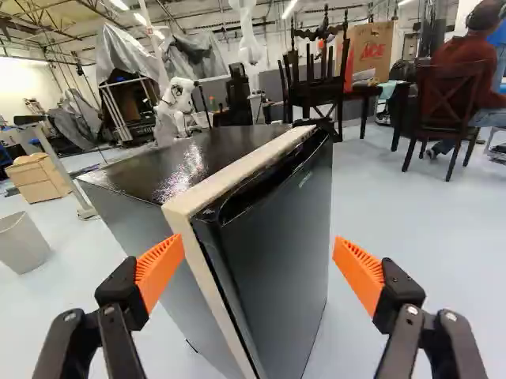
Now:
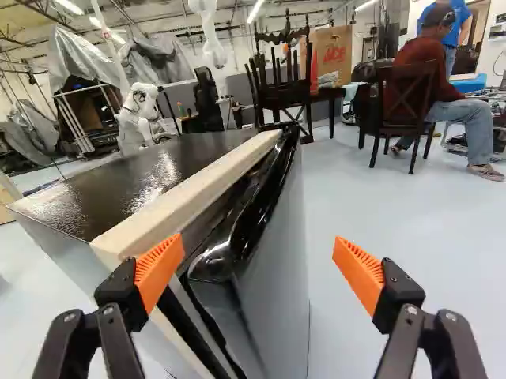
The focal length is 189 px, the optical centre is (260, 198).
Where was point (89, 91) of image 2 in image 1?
[131, 83]
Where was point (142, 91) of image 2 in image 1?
[179, 86]
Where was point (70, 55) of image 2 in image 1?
[115, 49]
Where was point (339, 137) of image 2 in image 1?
[371, 138]
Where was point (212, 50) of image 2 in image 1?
[247, 46]
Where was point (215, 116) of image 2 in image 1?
[245, 111]
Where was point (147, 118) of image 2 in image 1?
[182, 111]
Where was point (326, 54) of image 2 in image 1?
[364, 50]
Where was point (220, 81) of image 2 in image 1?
[253, 77]
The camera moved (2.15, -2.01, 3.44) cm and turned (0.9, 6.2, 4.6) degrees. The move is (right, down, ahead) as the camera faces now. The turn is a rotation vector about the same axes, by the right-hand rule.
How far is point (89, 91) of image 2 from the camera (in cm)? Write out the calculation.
Same point in image 1: (131, 83)
Lens distortion: too large to triangulate
Depth ≈ 400.9 cm
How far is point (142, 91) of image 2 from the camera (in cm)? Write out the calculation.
Same point in image 1: (179, 86)
Lens distortion: small
Corrected for the turn = (179, 86) rotated by (-0.9, -6.2, -4.6) degrees = (145, 92)
Disparity in x = 145 - 142 = 3 px, too small to triangulate
Depth ≈ 202.0 cm
